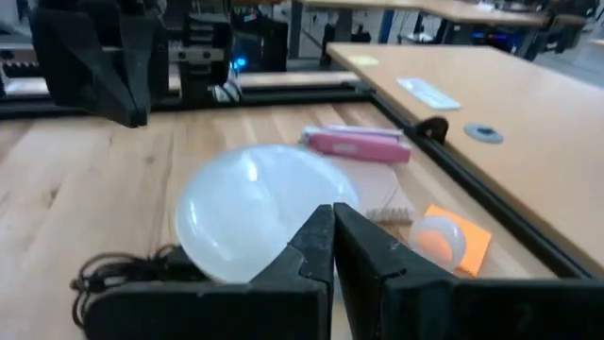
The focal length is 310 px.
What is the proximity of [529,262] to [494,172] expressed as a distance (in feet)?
0.62

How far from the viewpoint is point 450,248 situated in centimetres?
30.0

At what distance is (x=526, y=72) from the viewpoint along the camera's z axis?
1.02 meters

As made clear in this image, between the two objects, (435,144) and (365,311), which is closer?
(365,311)

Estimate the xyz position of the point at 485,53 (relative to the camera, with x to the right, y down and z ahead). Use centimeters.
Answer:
(71.8, -45.0, 119.2)

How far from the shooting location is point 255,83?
0.66 m

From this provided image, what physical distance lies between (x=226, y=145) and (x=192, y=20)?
26.6cm

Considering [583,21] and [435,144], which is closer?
[435,144]

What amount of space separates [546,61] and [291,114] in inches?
127.08

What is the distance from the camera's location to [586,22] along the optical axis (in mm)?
2567

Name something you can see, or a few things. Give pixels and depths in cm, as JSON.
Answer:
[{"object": "bulb", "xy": [439, 241], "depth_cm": 30.4}]

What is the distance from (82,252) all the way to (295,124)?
368mm

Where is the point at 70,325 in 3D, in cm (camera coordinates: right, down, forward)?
(-18.8, 12.7, 24.7)

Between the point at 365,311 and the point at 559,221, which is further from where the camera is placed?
the point at 559,221

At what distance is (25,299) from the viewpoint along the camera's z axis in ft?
0.85

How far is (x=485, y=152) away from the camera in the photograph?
54.5 centimetres

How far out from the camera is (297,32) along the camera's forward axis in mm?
2878

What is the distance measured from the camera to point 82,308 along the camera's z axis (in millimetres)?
258
